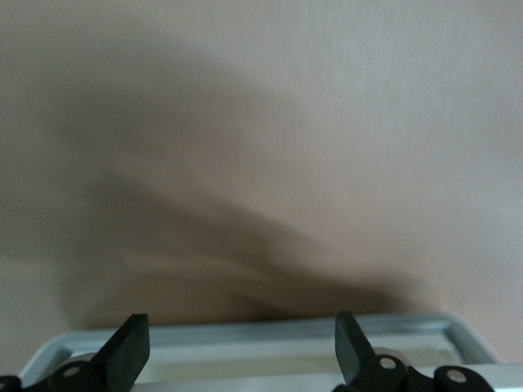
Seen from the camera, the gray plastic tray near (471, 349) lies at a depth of 186 mm.
